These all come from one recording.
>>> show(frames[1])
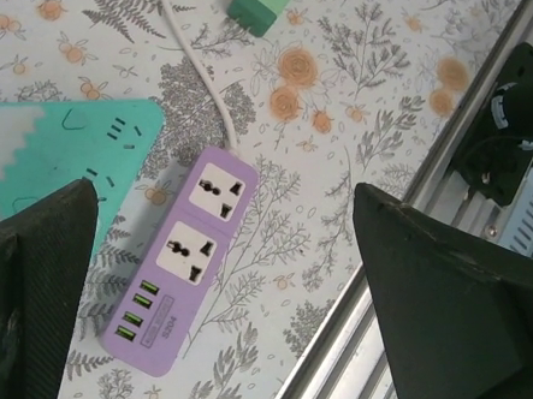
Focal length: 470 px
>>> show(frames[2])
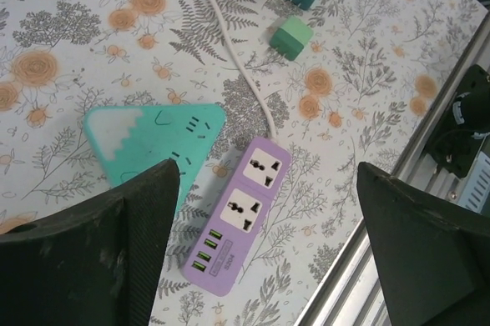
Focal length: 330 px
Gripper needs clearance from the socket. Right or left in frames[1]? right
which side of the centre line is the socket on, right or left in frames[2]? left
